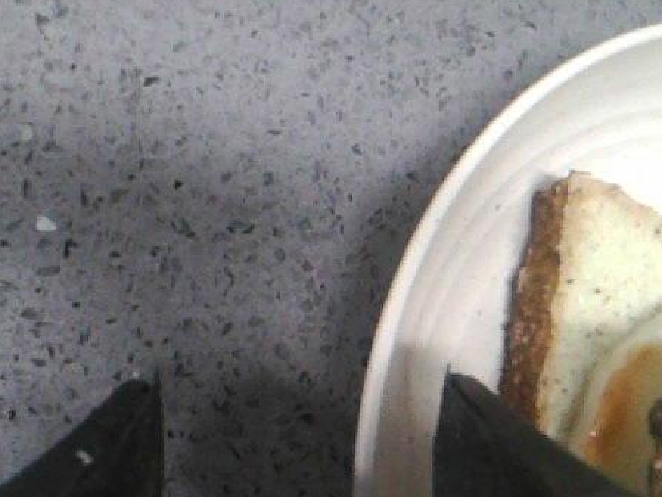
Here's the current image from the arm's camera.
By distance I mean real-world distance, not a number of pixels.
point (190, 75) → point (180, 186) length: 2.3 cm
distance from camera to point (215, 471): 13.5 cm
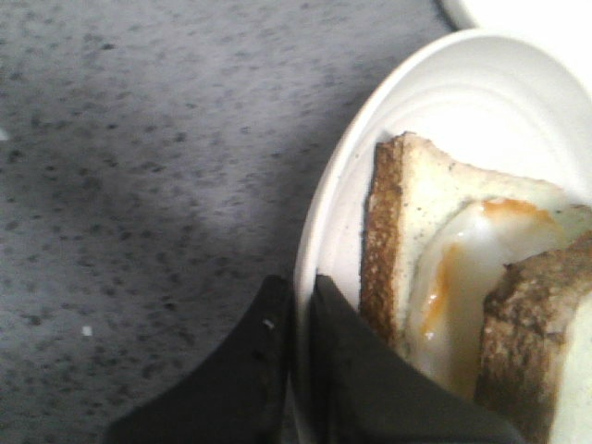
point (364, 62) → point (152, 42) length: 7.8 cm
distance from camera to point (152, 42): 13.0 cm
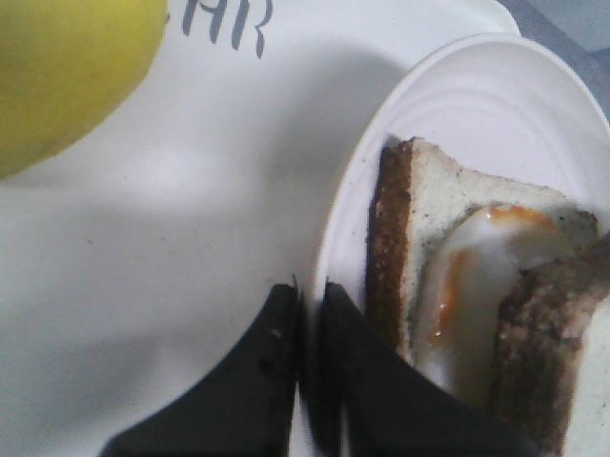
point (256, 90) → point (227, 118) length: 2.2 cm
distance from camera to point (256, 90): 20.1 cm
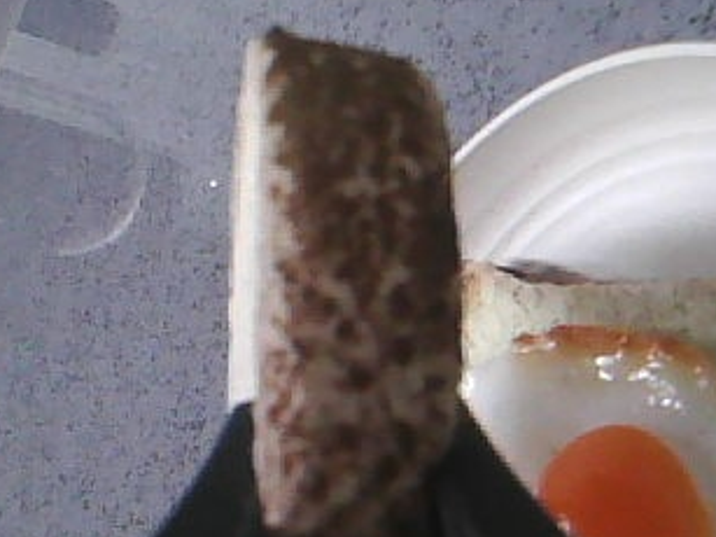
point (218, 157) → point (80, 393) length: 12.7 cm
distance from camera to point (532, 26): 30.4 cm
